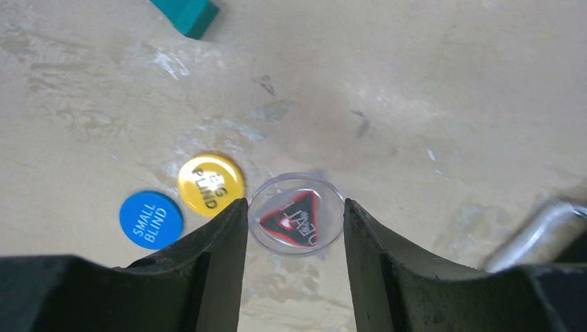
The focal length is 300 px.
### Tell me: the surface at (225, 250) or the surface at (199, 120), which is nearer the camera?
Depth-wise, of the surface at (225, 250) and the surface at (199, 120), the nearer is the surface at (225, 250).

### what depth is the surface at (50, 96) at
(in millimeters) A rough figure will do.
The z-distance from the camera to the surface at (50, 96) is 211 mm.

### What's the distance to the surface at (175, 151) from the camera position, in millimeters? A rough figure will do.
The surface at (175, 151) has a depth from the camera of 220 mm.

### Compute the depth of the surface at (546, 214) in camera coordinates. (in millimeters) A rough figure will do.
By my estimate, the surface at (546, 214) is 217 mm from the camera.

